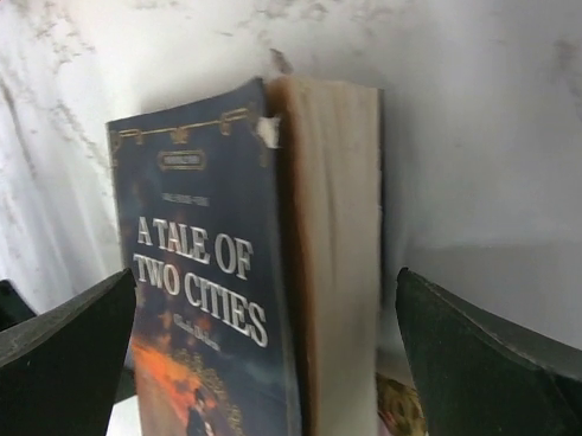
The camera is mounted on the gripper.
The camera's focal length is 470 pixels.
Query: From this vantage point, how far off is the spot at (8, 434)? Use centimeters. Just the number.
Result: 7.6
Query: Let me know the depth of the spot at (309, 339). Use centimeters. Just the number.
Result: 12.8
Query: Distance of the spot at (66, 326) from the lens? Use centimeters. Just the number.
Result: 9.8
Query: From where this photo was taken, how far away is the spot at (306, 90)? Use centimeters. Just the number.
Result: 11.8
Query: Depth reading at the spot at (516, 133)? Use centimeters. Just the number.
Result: 12.7
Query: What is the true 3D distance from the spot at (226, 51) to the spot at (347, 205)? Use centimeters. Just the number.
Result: 9.6
